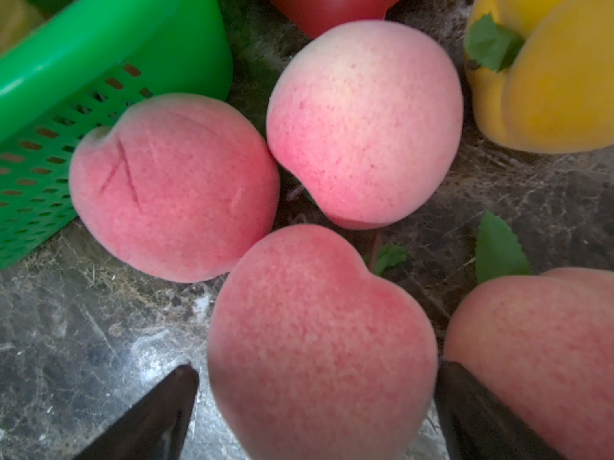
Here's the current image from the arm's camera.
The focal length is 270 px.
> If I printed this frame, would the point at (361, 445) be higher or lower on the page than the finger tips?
Lower.
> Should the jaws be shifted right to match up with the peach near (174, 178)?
No.
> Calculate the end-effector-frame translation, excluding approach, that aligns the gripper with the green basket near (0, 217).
13.6 cm to the left, then 3.7 cm up.
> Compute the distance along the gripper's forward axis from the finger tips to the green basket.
4.1 cm.
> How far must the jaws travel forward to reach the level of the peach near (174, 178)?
2.0 cm.
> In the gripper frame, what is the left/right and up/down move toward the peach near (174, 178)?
4.6 cm to the left, then 6.0 cm up.
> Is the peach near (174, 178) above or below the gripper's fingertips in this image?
Above.
